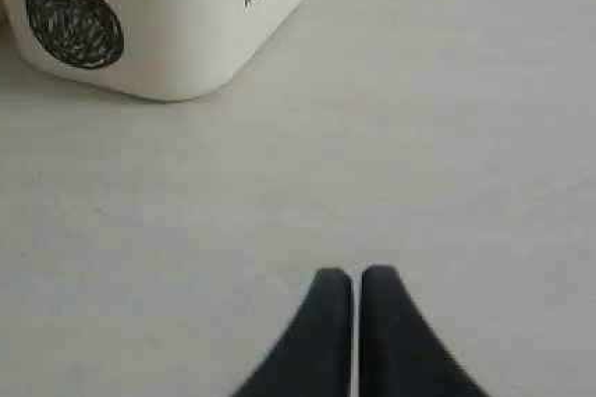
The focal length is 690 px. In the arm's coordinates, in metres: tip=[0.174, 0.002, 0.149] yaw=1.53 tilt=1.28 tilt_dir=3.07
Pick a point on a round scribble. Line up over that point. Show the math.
Round scribble: at (75, 25)
Spot straight below the gripper: below the picture
Offset right in the picture ≈ -0.163 m
Offset up in the picture ≈ 0.307 m
Picture right, in the arm's axes = (cos(yaw), sin(yaw)) = (cos(1.53), sin(1.53)) = (0.041, 0.999)
Picture up, in the arm's axes = (-sin(yaw), cos(yaw)) = (-0.999, 0.041)
Move = offset right × picture right + offset up × picture up = -0.163 × (0.041, 0.999) + 0.307 × (-0.999, 0.041) = (-0.313, -0.150) m
New position = tip + move = (0.174, 0.002) + (-0.313, -0.150) = (-0.139, -0.148) m
Length of the move = √((-0.313)² + (-0.150)²) = 0.347 m
Lined up to begin with (within 0.02 m)? 0.347 ≥ 0.02, so no
